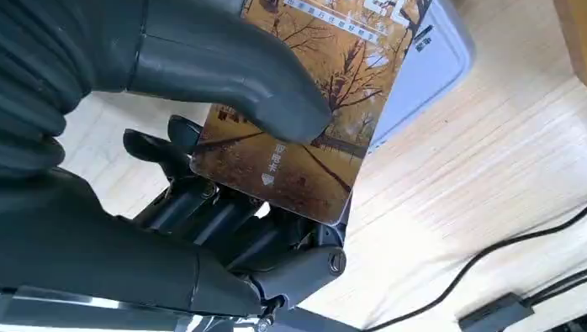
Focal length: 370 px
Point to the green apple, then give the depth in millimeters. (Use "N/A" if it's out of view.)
N/A
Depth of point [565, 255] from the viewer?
About 321 millimetres
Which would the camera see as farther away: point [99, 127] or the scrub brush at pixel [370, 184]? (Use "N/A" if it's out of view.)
N/A
